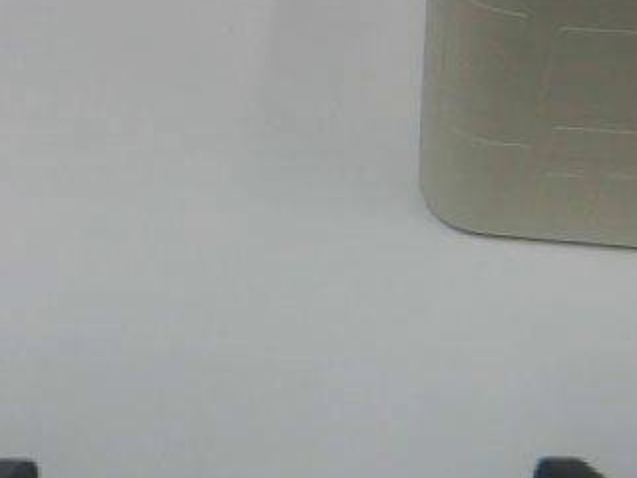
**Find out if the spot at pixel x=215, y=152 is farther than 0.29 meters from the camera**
yes

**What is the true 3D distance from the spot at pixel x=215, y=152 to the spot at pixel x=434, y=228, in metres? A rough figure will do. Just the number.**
0.12

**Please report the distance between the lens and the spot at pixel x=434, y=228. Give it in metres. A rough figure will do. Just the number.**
0.48

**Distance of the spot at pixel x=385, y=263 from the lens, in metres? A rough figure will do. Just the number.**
0.47

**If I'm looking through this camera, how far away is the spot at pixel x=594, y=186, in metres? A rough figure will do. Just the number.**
0.44

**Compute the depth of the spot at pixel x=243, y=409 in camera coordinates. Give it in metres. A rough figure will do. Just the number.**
0.41

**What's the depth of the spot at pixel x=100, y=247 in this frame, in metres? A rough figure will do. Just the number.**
0.46

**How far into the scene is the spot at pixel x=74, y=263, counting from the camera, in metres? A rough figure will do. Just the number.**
0.46

